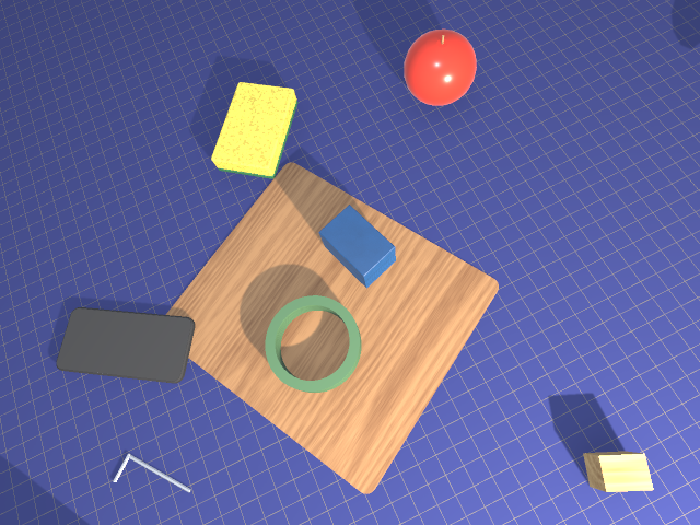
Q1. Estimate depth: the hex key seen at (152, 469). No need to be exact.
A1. Roughly 47 cm

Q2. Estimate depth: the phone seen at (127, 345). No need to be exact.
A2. Roughly 50 cm

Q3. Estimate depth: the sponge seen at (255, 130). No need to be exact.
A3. Roughly 56 cm

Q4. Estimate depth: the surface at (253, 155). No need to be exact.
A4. Roughly 55 cm

